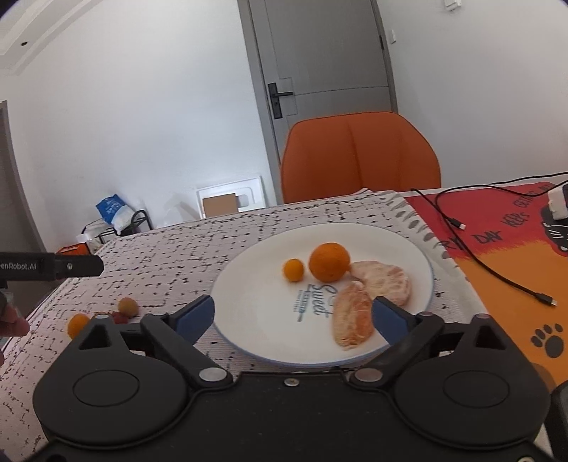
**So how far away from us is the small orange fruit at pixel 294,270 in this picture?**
28.3 cm

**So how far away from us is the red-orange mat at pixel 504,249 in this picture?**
27.0 cm

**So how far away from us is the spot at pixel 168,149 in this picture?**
164.7 cm

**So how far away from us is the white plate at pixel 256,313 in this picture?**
25.1 cm

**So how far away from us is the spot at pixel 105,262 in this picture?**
44.5 cm

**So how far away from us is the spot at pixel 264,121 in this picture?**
155.9 cm

